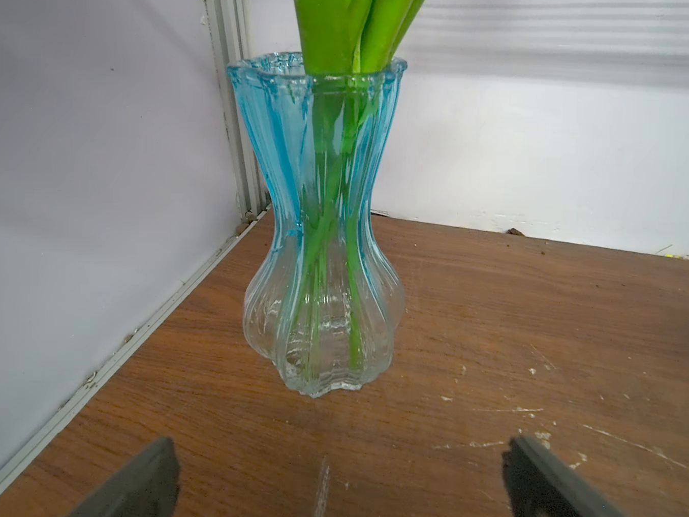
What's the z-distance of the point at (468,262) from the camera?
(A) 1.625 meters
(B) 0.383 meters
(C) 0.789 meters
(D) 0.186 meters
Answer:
(B) 0.383 meters
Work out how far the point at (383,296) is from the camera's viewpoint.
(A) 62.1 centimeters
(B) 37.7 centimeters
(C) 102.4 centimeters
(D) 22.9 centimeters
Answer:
(D) 22.9 centimeters
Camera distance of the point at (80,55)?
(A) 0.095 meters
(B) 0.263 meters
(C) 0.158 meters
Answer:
(B) 0.263 meters
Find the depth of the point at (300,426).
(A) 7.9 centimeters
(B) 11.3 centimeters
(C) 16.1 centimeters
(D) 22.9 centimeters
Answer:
(D) 22.9 centimeters
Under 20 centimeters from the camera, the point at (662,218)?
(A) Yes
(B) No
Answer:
(B) No
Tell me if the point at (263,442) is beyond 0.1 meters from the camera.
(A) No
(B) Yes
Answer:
(B) Yes
